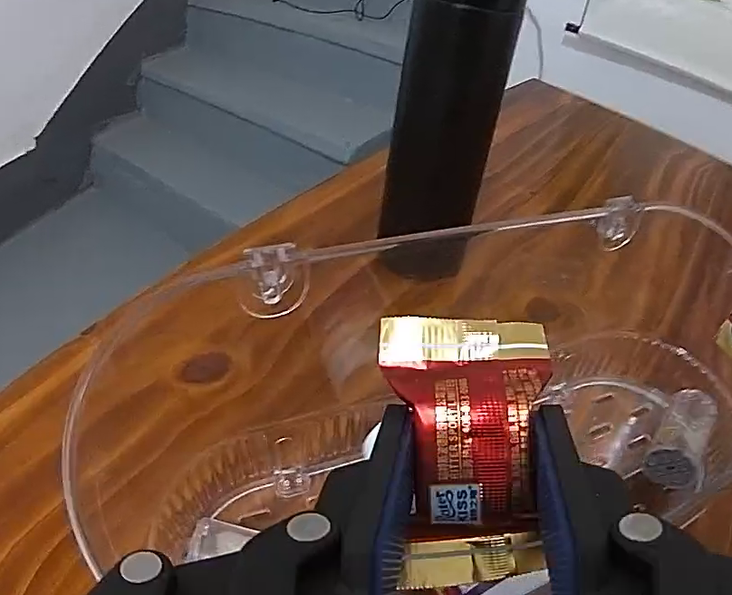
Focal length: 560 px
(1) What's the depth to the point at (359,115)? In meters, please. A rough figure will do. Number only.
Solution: 1.43
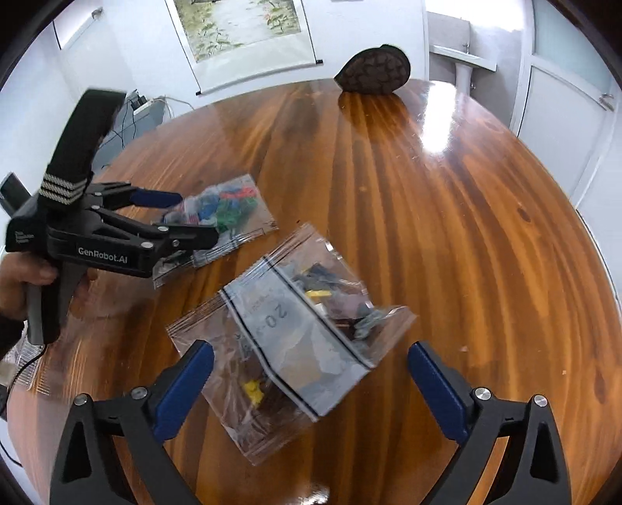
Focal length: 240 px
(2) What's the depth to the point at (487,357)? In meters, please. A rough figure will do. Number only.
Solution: 0.10
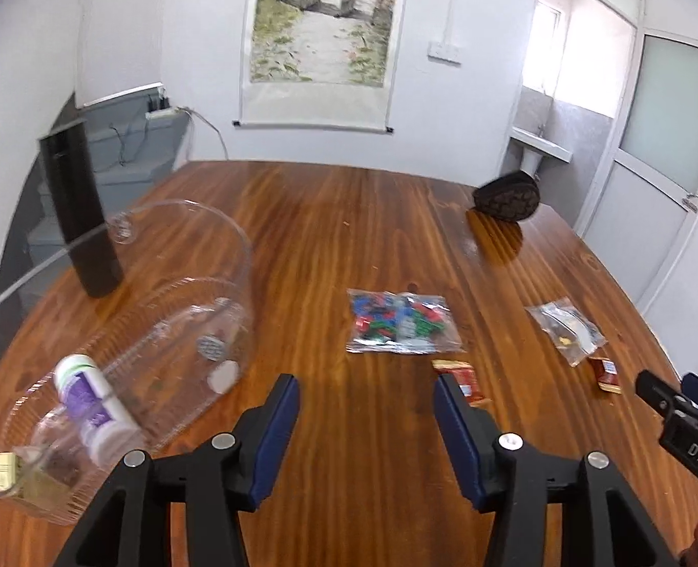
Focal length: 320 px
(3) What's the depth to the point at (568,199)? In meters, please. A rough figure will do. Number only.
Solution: 1.85
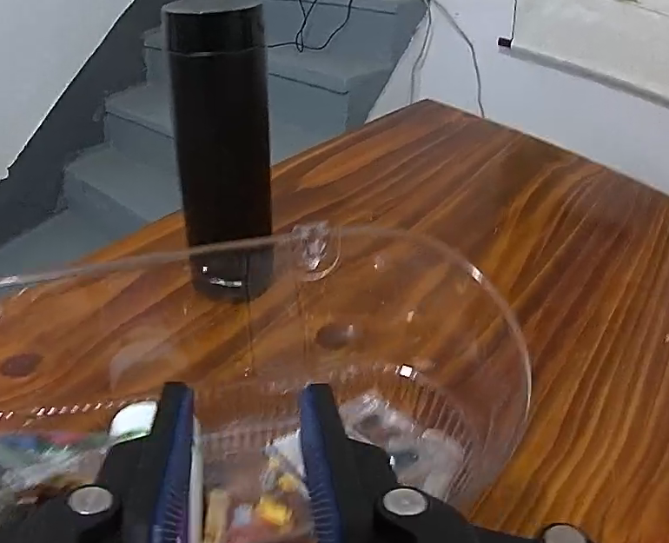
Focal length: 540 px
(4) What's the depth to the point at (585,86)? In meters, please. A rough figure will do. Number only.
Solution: 1.33
